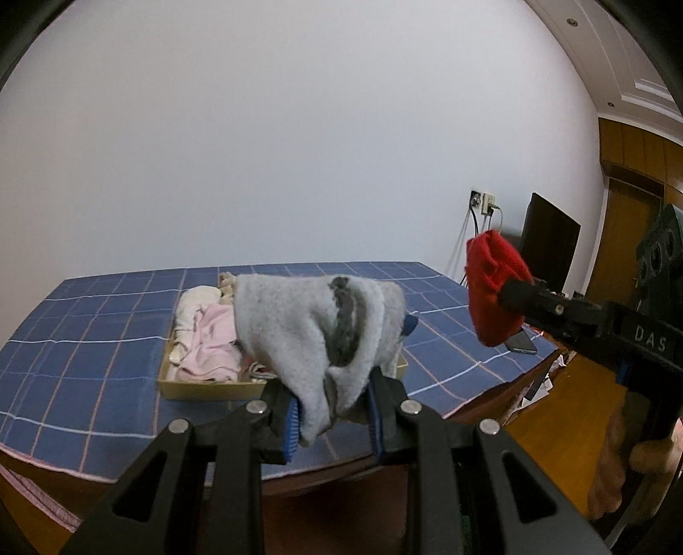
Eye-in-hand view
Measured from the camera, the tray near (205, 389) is 24.7 cm away.
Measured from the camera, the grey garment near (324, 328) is 9.7 cm away.
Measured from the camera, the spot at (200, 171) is 52.4 cm away.
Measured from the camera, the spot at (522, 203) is 105.9 cm away.
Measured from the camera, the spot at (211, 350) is 29.4 cm away.
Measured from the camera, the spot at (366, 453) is 23.0 cm away.
